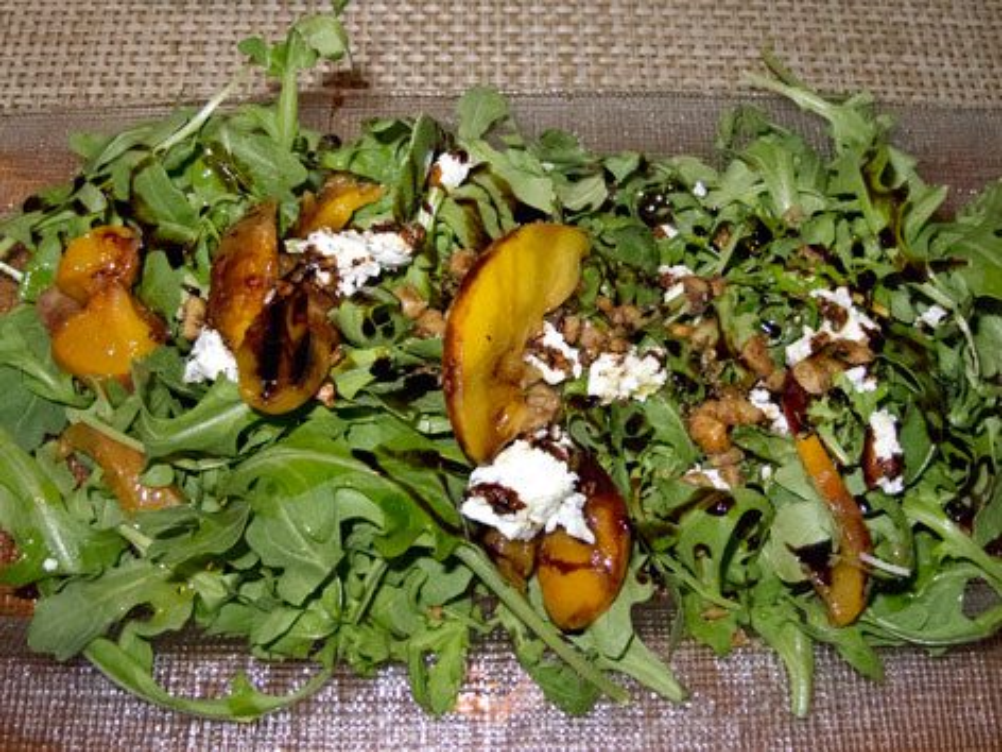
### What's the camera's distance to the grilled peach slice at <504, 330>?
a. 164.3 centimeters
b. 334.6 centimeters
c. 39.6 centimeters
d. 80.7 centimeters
c

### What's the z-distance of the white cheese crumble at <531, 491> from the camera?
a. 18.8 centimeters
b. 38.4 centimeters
b

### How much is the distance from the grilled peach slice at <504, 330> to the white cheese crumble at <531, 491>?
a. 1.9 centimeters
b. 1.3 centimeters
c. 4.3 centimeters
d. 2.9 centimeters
c

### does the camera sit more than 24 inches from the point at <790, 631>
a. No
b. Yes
a

